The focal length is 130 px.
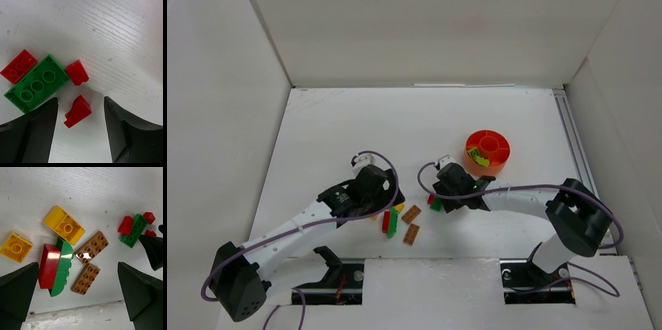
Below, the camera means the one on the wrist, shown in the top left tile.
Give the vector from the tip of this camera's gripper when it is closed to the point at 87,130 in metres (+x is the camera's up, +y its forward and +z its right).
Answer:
(-0.042, 0.019, 0.009)

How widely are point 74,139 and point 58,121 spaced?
0.110 feet

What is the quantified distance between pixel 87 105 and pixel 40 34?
0.285ft

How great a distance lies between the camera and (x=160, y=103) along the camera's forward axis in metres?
0.161

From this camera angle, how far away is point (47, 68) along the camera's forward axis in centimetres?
13.2

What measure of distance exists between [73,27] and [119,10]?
0.048 m

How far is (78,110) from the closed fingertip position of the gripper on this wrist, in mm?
13

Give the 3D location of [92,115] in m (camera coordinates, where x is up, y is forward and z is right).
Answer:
(-0.041, 0.162, 0.014)

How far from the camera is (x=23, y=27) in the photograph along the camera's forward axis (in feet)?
0.427

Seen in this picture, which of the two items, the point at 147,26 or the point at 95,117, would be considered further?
the point at 95,117

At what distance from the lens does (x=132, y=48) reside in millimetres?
140

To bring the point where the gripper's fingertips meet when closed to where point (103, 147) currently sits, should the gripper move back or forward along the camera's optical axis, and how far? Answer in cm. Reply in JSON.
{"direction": "forward", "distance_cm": 2.9}

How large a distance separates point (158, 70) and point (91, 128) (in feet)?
0.348

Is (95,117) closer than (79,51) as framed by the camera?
No

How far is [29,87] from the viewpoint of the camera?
0.137 meters

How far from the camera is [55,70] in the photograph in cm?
13.3

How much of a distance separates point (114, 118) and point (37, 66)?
83 mm

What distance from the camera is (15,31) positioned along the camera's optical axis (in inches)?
5.16

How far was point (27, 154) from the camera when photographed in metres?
0.072

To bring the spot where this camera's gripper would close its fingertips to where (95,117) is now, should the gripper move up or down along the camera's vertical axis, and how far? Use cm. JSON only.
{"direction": "down", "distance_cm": 2.4}

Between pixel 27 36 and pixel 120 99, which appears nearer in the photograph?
pixel 27 36

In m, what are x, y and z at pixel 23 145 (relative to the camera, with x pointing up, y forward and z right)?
(-0.032, 0.068, -0.030)

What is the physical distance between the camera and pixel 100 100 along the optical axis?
0.514 ft

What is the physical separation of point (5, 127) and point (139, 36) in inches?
5.47

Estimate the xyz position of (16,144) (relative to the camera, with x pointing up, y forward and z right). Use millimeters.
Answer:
(-29, 62, -30)
